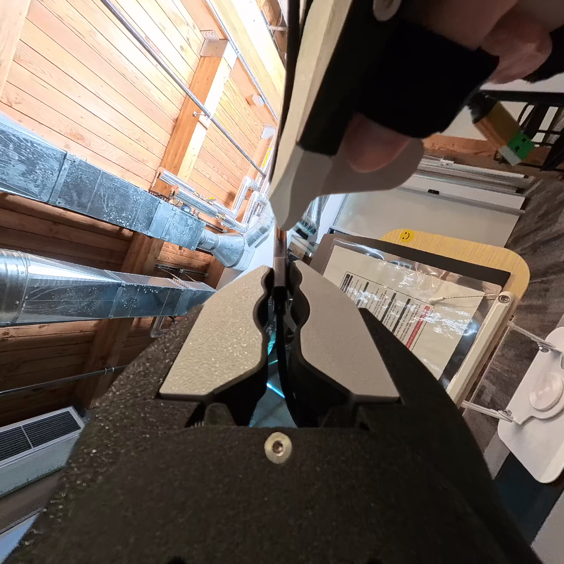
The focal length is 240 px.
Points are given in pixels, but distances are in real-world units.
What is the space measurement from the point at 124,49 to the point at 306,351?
2.829 m

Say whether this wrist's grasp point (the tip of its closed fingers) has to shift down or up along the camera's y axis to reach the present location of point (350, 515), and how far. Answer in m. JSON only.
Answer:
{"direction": "down", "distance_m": 0.049}

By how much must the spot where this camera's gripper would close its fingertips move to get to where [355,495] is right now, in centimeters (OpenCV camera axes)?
(1.4, 4.7, -10.1)

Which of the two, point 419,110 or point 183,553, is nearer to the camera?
point 183,553

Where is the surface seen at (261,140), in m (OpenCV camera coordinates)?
(-0.295, -2.045, 3.421)

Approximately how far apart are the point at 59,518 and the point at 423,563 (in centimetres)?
6.2

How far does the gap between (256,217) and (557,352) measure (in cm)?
320.0

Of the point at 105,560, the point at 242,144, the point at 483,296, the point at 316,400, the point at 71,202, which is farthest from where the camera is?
the point at 242,144

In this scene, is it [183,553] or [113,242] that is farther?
[113,242]

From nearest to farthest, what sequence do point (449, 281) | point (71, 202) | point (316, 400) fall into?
point (316, 400) → point (449, 281) → point (71, 202)

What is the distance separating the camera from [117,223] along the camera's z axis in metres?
1.710

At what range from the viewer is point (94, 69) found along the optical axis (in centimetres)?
174.5

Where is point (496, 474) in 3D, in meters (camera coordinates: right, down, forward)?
(0.365, 0.328, 0.403)

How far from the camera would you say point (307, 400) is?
0.247 feet

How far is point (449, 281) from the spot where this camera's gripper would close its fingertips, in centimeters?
37.2

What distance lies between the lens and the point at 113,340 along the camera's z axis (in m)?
2.422

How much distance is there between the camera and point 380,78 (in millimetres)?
67

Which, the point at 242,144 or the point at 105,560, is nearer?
the point at 105,560

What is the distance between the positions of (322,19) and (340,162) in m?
0.040

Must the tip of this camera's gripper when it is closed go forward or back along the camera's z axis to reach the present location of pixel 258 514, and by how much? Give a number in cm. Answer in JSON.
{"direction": "back", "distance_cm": 10.3}

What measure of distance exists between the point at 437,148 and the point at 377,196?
154.7cm

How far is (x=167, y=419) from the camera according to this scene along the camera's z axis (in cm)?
5.8

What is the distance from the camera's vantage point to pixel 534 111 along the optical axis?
5.386 ft

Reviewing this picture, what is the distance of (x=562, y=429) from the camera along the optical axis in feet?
1.062

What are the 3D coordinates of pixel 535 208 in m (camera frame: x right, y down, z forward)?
(3.056, -0.886, 2.848)

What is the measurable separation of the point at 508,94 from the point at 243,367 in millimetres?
2116

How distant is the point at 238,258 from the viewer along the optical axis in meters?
3.007
